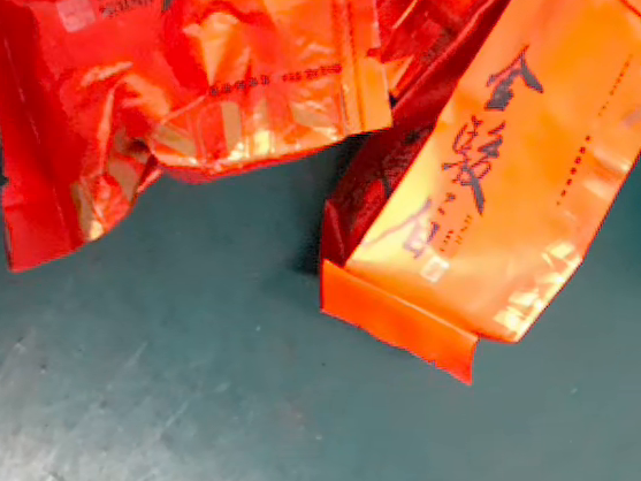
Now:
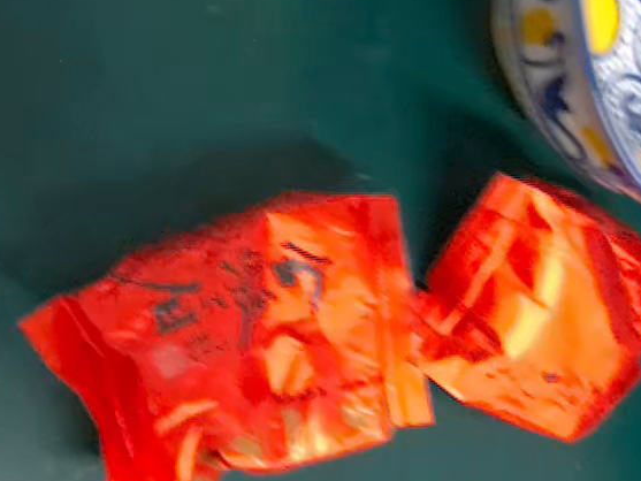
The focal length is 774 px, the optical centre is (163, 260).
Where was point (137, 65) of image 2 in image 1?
out of view
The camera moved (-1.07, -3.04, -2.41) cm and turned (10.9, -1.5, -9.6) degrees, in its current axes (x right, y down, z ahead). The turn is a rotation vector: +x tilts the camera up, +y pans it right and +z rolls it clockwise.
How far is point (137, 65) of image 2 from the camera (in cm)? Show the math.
Same point in image 1: out of view, so can't triangulate
Depth by eye ≈ 18.1 cm
